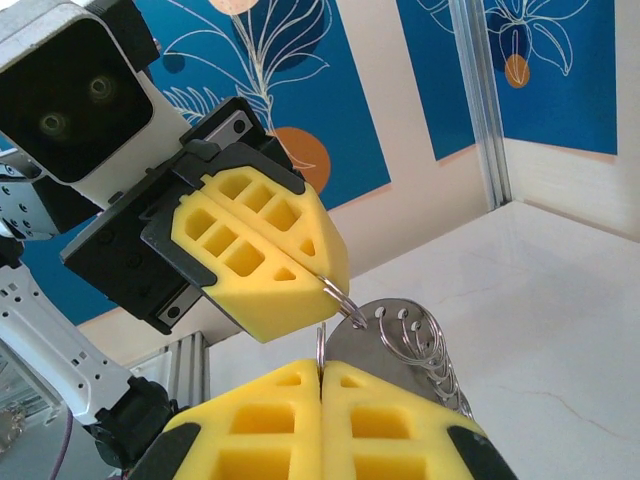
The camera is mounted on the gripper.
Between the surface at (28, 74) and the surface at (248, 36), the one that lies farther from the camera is the surface at (248, 36).
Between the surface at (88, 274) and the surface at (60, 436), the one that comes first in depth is the surface at (88, 274).
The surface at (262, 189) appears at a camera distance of 139 millimeters.
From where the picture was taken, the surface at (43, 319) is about 426 millimeters away.
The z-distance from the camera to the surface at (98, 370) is 453 millimeters.
